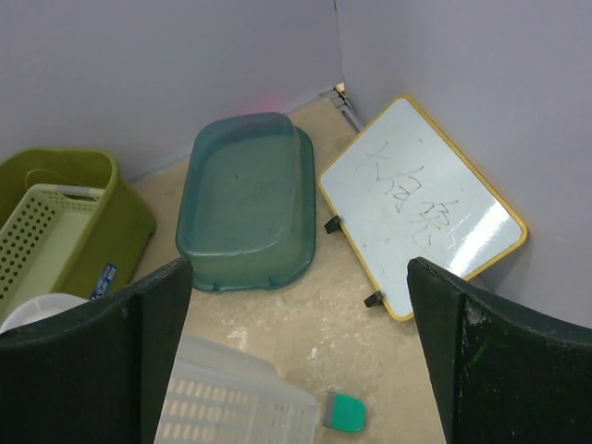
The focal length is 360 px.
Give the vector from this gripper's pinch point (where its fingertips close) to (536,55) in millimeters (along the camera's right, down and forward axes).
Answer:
(206, -166, 164)

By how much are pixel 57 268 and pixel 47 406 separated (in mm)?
740

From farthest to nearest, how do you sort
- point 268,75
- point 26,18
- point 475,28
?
point 268,75 > point 26,18 > point 475,28

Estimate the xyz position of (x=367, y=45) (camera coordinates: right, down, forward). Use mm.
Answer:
(114, -316, 629)

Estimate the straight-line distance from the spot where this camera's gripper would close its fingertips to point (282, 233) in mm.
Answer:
416

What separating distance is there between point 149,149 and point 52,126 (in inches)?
7.05

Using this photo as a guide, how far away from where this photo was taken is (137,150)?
30.71 inches

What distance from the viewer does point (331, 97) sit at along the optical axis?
826mm

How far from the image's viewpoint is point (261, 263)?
58.1 centimetres

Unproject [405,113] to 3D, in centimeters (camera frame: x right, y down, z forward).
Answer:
(16.0, -17.6, 56.1)

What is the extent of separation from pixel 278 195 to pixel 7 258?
0.514 metres

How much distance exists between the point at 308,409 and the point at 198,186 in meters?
0.446

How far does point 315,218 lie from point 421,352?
0.278m

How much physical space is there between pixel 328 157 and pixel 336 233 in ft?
0.577

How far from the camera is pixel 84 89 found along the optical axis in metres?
0.647

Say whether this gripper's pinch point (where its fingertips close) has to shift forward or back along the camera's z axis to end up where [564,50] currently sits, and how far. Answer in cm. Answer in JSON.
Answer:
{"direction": "forward", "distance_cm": 13.8}

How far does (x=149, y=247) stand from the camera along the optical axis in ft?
2.295

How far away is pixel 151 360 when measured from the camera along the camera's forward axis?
0.109m

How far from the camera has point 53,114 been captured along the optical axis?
65.9 cm

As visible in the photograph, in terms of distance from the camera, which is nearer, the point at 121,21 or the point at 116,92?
the point at 121,21

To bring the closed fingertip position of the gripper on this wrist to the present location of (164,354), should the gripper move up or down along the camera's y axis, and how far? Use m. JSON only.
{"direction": "down", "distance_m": 0.026}

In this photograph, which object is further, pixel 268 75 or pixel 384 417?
pixel 268 75

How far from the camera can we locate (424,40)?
0.463m

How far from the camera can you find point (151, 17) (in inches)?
23.61

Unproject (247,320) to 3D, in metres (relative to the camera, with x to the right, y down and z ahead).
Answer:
(-0.088, 0.151, 0.586)

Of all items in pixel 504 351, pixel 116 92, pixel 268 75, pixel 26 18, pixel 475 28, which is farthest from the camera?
pixel 268 75

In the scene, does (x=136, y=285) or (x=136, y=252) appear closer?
(x=136, y=285)
